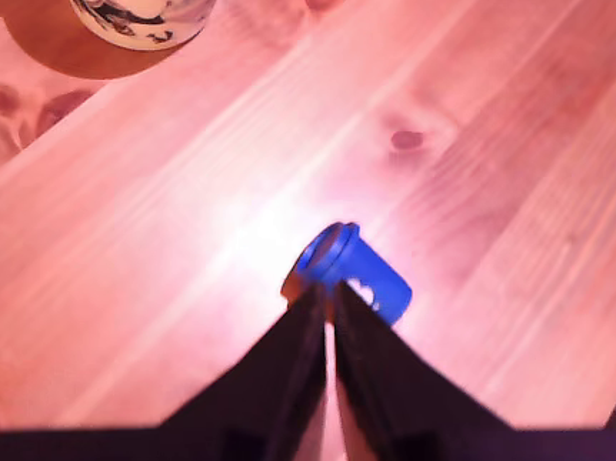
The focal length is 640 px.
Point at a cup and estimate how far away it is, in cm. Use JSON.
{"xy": [336, 257], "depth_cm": 25.9}
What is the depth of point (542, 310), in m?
0.306
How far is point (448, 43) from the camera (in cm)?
35.1
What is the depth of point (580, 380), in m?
0.297
